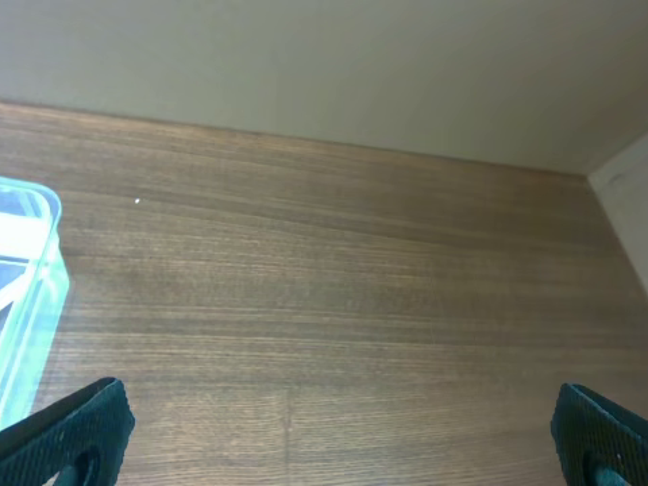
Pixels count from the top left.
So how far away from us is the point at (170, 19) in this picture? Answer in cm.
37.5 cm
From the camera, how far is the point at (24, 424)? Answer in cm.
7.1 cm
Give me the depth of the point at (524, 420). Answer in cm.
40.9 cm
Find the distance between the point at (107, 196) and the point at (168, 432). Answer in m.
0.218 m
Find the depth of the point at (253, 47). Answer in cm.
40.6 cm
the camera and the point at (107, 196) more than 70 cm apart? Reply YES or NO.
NO
